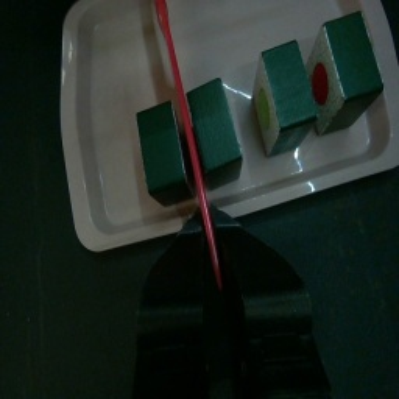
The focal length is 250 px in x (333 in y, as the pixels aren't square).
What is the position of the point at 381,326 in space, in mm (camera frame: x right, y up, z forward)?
(112, -60, 151)

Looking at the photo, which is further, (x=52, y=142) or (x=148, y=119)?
(x=52, y=142)

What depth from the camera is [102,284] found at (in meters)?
0.170

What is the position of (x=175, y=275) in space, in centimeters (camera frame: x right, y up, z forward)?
(-0.8, -1.9, 8.2)

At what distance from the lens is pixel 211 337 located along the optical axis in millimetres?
155

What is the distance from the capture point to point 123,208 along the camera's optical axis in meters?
0.177

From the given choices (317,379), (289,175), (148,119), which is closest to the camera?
(317,379)

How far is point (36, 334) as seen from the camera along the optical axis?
16.7 cm

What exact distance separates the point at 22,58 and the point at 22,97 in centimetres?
2.9

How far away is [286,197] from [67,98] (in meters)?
0.166

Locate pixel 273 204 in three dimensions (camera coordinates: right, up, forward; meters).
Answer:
(0.047, -0.003, 0.157)

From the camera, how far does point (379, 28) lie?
17.2 cm

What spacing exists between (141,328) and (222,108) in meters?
0.097

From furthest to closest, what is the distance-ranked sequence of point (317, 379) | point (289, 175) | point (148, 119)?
point (289, 175) → point (148, 119) → point (317, 379)

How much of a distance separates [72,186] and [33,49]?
11.3cm

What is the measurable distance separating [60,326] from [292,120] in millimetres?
181

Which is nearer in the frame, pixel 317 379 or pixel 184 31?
pixel 317 379

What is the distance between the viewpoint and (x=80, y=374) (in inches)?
6.30

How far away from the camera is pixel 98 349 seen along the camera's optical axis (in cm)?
16.2

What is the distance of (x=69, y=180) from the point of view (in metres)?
0.172

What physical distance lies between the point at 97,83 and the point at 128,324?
0.464 ft

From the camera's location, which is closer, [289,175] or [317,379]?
[317,379]

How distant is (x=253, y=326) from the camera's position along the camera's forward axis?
7.3 centimetres
